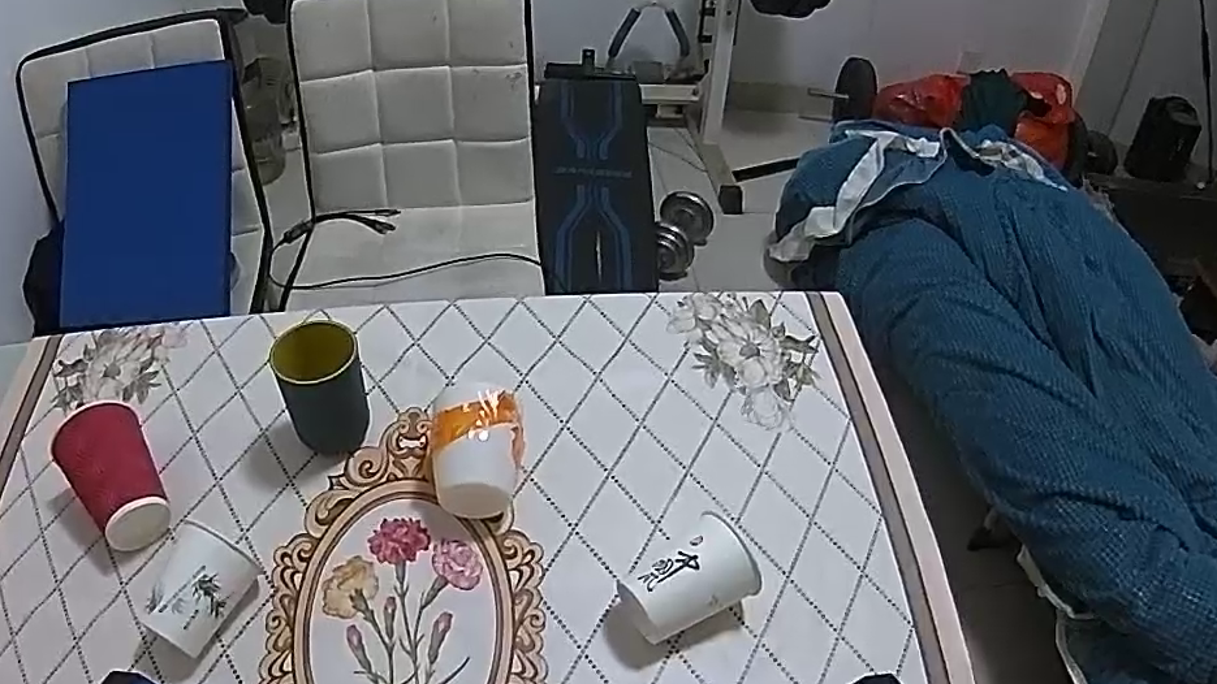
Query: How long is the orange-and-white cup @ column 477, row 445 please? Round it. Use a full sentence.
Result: At its longest, the orange-and-white cup @ column 477, row 445 measures roughly 4 inches.
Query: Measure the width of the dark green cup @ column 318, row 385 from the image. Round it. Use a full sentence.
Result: A gripper closing on the dark green cup @ column 318, row 385 needs an opening of about 3 inches.
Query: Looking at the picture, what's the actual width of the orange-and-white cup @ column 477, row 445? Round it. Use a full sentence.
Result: The width of the orange-and-white cup @ column 477, row 445 is 3 inches.
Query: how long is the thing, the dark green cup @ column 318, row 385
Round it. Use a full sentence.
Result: End to end, the dark green cup @ column 318, row 385 spans about 5 inches.
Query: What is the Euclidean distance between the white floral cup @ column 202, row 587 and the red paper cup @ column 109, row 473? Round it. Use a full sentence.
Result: distance from the white floral cup @ column 202, row 587 to the red paper cup @ column 109, row 473 is roughly 6 inches
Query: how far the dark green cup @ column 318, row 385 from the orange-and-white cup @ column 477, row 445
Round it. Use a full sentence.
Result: From the dark green cup @ column 318, row 385 to the orange-and-white cup @ column 477, row 445 it is 5 inches.
